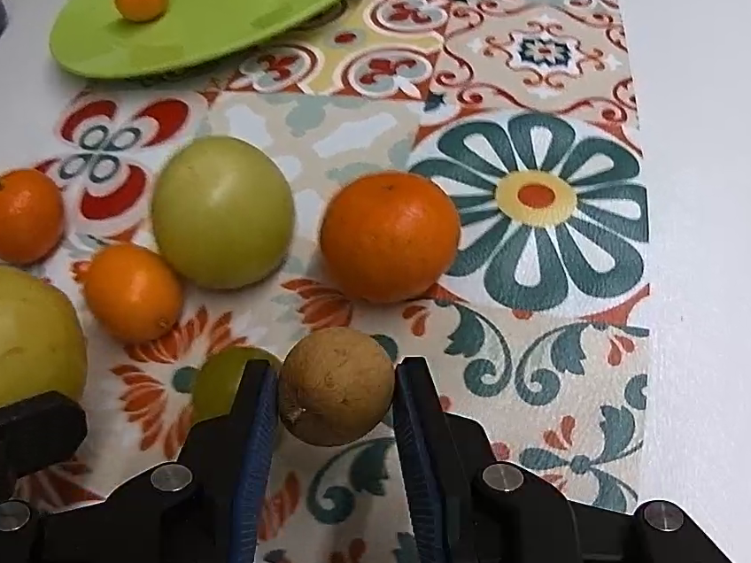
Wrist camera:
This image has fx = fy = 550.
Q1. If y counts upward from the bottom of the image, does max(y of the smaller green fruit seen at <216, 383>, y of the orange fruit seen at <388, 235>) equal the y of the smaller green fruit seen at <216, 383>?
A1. No

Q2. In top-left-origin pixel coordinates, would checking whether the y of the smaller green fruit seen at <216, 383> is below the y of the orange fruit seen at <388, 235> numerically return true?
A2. No

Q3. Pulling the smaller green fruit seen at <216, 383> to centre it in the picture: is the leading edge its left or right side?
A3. Right

